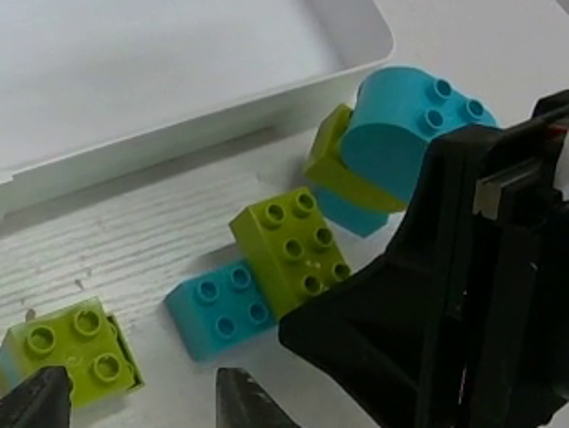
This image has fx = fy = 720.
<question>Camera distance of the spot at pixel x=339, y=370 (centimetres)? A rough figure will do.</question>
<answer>Roughly 26 cm from the viewpoint.</answer>
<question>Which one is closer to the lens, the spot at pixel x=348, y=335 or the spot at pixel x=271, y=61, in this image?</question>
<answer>The spot at pixel x=348, y=335 sits closer.</answer>
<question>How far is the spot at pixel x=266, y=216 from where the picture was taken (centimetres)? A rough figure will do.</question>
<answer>The spot at pixel x=266, y=216 sits about 29 cm away.</answer>
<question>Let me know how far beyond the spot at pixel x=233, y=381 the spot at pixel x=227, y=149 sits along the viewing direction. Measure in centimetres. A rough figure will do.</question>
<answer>Roughly 21 cm farther from the camera.</answer>
